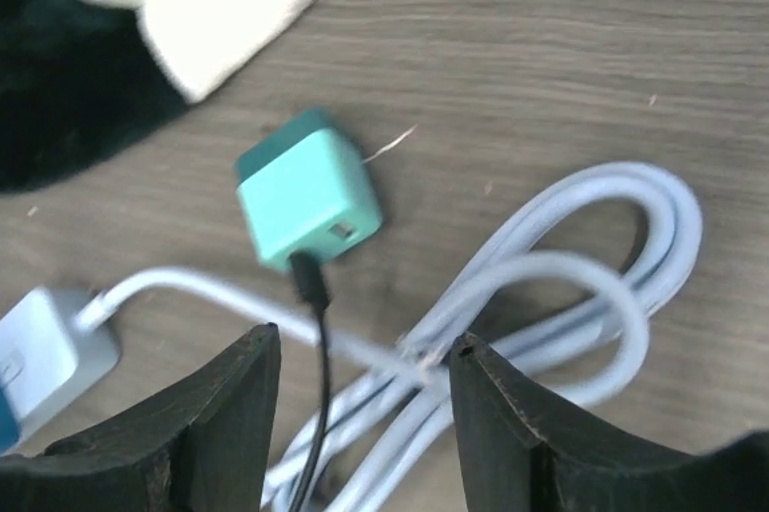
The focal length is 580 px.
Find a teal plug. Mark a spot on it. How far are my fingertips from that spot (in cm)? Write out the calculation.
Where the fingertips would meet: pixel (362, 346), depth ~ 14.9 cm
Teal plug: pixel (308, 201), depth ~ 19.3 cm
Forward = object depth - fingertip depth = 19.3 - 14.9 = 4.4 cm
Right of the fingertips ~ -1.9 cm
Down from the fingertips ~ -4.3 cm
Distance = sqrt(forward**2 + right**2 + down**2) = sqrt(4.4**2 + (-1.9)**2 + (-4.3)**2) = 6.4 cm
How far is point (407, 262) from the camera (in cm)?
21.3
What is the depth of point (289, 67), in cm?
23.2
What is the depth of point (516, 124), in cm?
19.8
